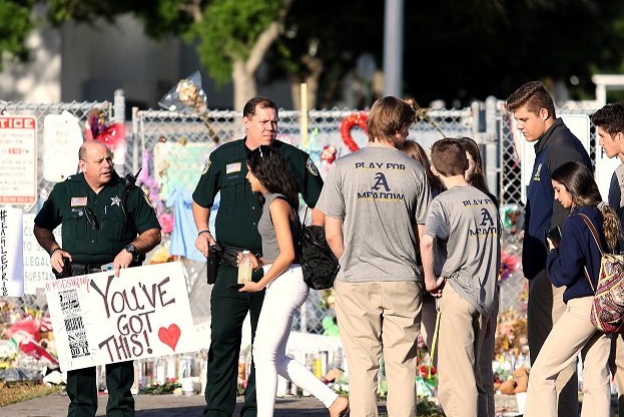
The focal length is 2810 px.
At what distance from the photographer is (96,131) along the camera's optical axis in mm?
21833

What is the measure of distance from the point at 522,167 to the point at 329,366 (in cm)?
209

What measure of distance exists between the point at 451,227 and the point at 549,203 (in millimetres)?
983

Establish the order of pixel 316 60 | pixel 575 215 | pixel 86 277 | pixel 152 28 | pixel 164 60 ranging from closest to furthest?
pixel 575 215
pixel 86 277
pixel 152 28
pixel 316 60
pixel 164 60

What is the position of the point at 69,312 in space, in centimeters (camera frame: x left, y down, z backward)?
(141, 60, -1630)

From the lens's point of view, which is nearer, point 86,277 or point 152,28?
point 86,277

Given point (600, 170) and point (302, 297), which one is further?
point (600, 170)

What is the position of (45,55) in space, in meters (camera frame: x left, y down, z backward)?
(5.57, -3.19, -58.69)

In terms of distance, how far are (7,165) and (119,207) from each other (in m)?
5.98

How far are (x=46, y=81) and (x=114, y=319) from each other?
4285 centimetres

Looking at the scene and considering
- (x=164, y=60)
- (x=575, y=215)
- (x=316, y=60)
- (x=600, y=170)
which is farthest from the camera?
(x=164, y=60)

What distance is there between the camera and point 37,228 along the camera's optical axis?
16.5 m

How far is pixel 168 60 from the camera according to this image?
7962 centimetres

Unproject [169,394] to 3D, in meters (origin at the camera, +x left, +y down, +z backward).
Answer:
(1.05, 1.38, -20.77)

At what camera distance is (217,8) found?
47256mm

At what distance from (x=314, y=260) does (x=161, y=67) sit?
63930mm

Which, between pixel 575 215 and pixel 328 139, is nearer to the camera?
pixel 575 215

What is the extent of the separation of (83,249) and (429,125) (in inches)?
299

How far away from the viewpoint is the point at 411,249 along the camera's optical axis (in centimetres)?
1379

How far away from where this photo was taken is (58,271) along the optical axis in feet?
53.5

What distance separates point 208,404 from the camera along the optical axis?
16.6 metres

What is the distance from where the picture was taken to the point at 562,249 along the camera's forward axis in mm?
13815

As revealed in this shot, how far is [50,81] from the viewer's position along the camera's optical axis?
192 feet
